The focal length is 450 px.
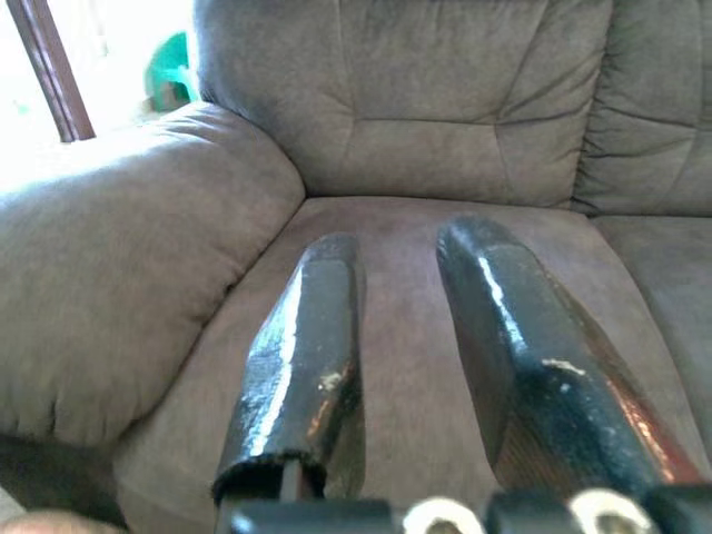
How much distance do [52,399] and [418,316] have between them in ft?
1.06

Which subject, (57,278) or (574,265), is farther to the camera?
(574,265)

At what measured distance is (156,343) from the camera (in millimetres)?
394

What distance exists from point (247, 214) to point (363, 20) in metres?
0.36

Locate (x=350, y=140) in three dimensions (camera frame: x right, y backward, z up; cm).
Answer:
(-1.0, -72.0, 18.8)

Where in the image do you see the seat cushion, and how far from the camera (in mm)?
[412, 335], 437 mm

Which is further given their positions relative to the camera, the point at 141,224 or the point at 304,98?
the point at 304,98

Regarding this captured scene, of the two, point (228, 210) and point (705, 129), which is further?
point (705, 129)

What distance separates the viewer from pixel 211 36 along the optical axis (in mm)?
727

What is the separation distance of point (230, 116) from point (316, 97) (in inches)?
5.92

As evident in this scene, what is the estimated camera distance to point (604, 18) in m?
0.66

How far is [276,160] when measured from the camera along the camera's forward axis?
714 mm

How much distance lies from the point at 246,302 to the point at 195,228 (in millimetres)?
100

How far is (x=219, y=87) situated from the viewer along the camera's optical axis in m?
0.75

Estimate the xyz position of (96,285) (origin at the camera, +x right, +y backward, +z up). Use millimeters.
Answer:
(-223, -376, -25)

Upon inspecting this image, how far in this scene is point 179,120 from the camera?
691 millimetres

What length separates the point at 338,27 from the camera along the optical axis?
2.257 ft

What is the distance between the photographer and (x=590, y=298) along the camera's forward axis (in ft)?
1.60
